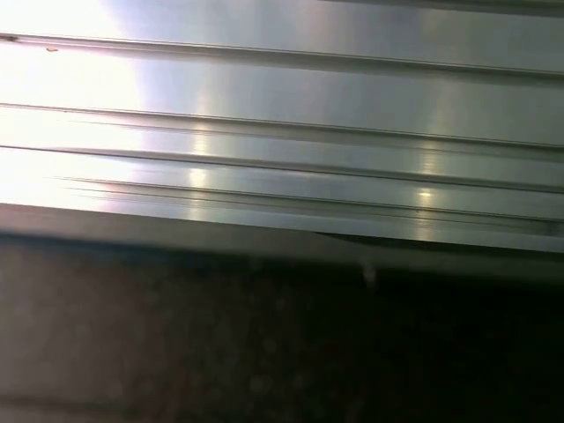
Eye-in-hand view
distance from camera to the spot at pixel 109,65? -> Estimated at 19.8 centimeters.
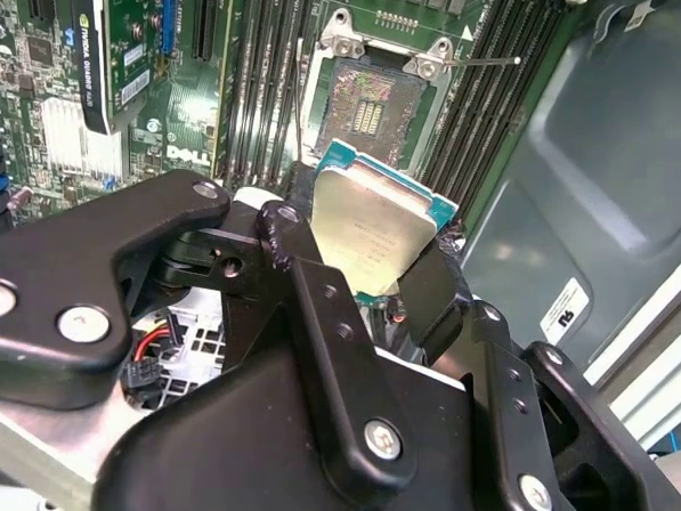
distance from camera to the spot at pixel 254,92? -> Estimated at 24.9 centimeters.
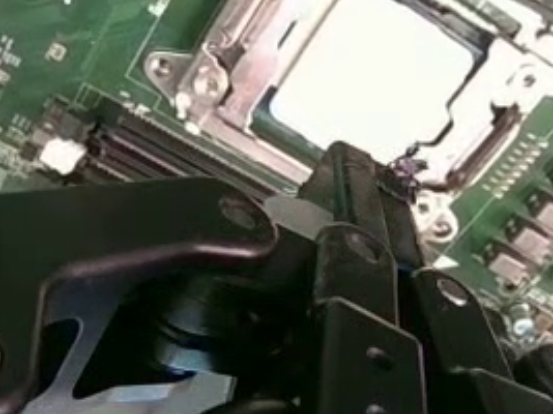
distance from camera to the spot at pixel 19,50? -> Estimated at 22.0 centimeters.
